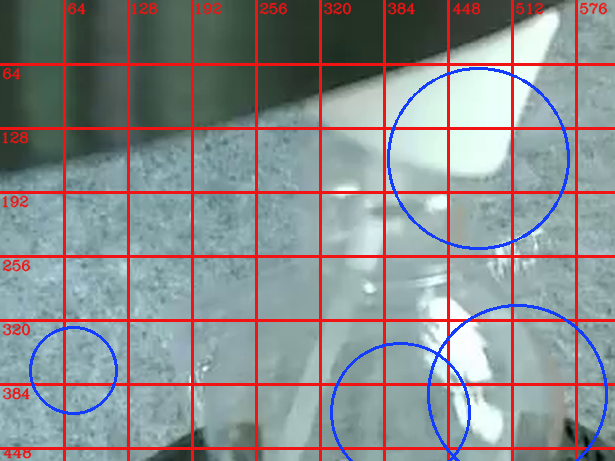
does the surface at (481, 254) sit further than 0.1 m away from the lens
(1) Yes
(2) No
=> 1
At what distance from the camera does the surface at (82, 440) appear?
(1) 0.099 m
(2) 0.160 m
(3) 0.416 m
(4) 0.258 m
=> 4
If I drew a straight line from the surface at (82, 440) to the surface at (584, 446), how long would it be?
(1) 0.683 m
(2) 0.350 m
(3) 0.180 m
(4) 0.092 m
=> 3
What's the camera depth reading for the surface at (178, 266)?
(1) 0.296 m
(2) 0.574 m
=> 1
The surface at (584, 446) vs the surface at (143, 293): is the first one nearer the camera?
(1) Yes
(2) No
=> 1
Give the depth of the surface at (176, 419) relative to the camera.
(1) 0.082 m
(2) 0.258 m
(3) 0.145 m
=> 2
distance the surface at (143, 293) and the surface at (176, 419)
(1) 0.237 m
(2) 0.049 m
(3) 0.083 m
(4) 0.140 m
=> 2
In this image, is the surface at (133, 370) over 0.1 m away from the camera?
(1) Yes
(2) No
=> 1
